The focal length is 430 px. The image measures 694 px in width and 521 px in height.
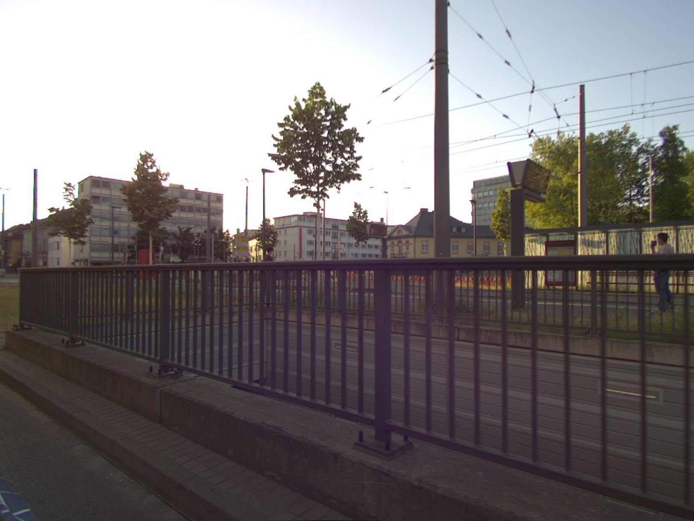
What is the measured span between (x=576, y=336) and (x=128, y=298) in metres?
6.03

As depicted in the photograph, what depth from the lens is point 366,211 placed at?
2989 cm

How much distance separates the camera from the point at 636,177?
57798mm

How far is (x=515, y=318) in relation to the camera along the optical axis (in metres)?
8.66

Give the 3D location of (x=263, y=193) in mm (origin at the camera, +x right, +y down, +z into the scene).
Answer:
(-3080, -2384, 15807)

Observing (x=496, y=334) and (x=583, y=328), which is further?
(x=496, y=334)

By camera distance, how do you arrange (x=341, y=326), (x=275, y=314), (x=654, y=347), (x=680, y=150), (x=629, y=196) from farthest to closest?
1. (x=629, y=196)
2. (x=680, y=150)
3. (x=275, y=314)
4. (x=341, y=326)
5. (x=654, y=347)

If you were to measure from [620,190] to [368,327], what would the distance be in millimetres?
63403

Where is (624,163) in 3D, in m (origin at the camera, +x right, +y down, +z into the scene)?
(39.24, -13.31, 62.98)

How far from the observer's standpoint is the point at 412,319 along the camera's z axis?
28.5 feet

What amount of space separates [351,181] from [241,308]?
4.78 metres

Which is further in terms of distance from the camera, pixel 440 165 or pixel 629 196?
pixel 629 196

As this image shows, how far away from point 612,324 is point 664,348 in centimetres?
199

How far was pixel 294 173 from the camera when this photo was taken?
11436 millimetres

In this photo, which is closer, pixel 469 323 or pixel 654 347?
pixel 654 347

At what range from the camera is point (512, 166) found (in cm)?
1015

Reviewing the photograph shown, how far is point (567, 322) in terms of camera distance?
8.12 meters

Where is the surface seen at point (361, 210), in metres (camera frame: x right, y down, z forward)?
(0.92, -3.34, 29.69)

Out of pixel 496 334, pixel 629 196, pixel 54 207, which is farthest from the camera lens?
pixel 629 196

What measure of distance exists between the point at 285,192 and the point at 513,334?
7.05 metres

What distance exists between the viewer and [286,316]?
33.8 feet

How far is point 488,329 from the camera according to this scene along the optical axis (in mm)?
7294

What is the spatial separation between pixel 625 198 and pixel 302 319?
6927 cm
